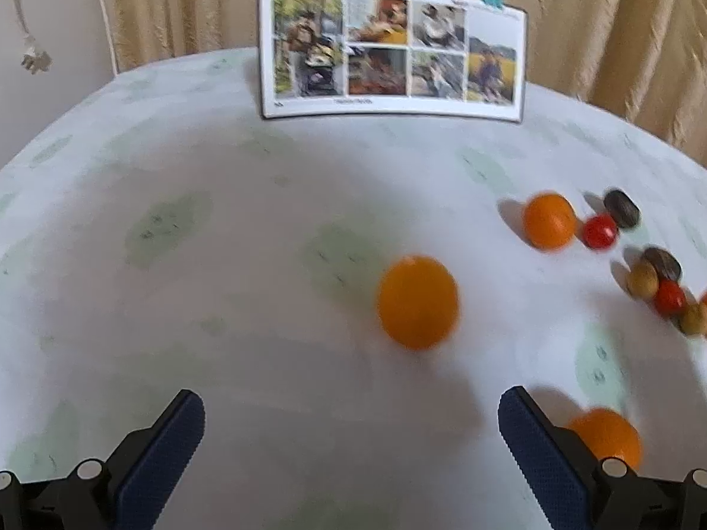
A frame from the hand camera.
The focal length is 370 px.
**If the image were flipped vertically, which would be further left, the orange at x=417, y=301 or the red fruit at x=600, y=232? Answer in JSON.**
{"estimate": "the orange"}

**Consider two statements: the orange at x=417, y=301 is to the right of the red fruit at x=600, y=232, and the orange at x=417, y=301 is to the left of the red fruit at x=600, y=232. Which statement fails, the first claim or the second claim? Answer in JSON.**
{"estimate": "the first claim"}

